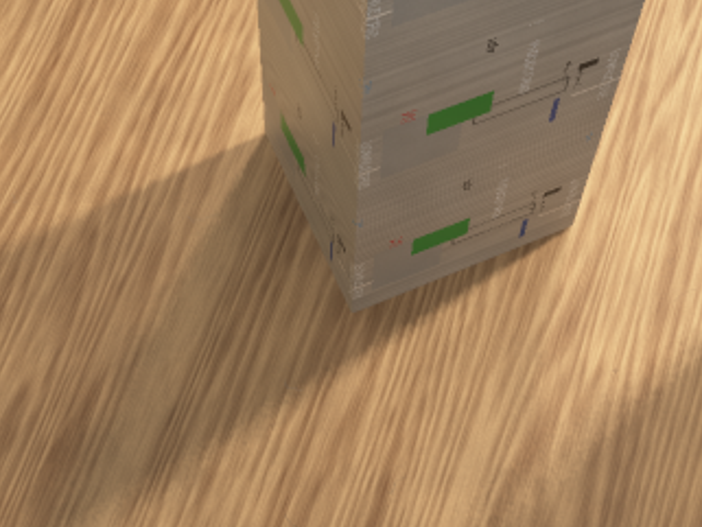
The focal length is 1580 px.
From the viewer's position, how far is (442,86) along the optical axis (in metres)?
0.348

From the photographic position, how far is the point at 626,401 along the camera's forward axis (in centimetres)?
43.3

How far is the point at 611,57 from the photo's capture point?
371mm

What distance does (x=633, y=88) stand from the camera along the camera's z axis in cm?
47.6

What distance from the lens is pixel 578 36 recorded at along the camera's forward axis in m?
0.354

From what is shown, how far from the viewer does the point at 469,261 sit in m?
0.445

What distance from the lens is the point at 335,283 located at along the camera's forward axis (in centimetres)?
44.6
